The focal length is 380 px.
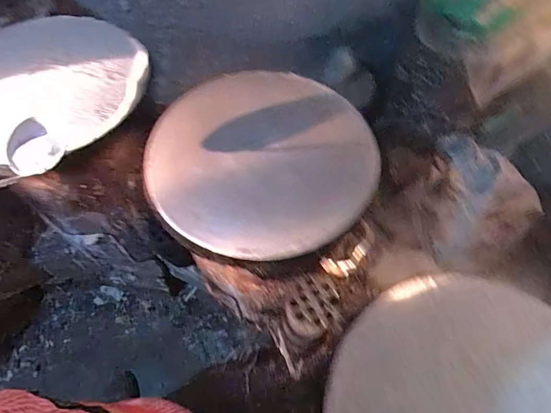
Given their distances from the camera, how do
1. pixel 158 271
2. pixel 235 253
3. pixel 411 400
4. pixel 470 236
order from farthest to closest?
pixel 470 236
pixel 158 271
pixel 235 253
pixel 411 400

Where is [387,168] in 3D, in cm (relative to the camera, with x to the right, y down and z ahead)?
(47.1, -15.8, 160.4)

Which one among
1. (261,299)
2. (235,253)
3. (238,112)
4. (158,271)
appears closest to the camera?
(235,253)

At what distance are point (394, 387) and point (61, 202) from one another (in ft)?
2.354

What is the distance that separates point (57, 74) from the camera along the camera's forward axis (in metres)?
0.712

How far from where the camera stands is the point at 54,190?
753mm

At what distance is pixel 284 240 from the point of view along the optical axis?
1.912 feet

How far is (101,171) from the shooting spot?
2.571 ft

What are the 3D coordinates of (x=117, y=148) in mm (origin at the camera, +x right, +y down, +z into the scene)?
(-316, -117, 763)

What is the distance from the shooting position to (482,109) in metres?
1.390

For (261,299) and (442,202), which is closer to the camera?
(261,299)

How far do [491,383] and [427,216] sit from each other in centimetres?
104.8

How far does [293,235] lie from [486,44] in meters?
1.102

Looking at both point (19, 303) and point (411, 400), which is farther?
point (19, 303)

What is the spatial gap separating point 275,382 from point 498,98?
1.261 metres

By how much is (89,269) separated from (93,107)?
72.8 cm

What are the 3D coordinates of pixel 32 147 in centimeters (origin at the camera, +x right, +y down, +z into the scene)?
(-35.2, -8.5, 55.4)

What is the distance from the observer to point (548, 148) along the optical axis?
1.425m

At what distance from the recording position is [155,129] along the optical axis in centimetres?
67.1

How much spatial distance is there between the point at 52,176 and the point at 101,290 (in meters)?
0.821

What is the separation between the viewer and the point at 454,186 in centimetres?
138.4

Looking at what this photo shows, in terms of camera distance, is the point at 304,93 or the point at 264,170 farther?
the point at 304,93

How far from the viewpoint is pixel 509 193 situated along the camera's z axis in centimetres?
130.7
